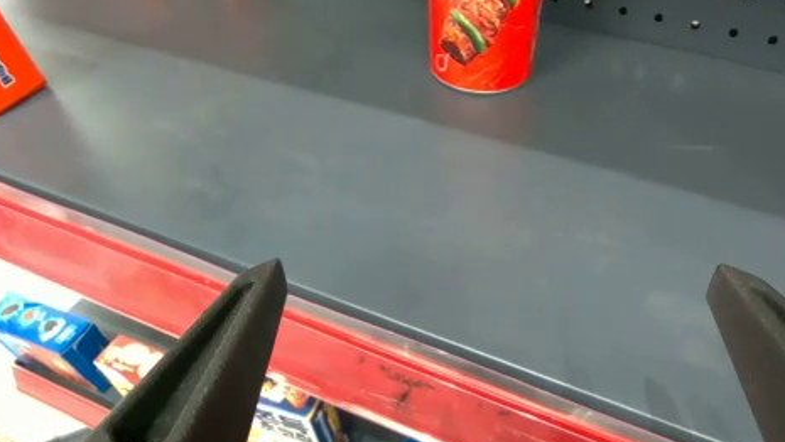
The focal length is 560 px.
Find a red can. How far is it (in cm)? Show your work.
Pixel: (485, 24)
Edges: (431, 43), (534, 43)
Apparent size = 534 - 431 = 103 px
Actual size ≈ 6.6 cm
Depth = focal length * actual size / apparent size = 560 * 6.6 / 103 = 35.9 cm
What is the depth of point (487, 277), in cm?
27.4
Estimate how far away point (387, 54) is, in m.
0.389
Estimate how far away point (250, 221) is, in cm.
28.4
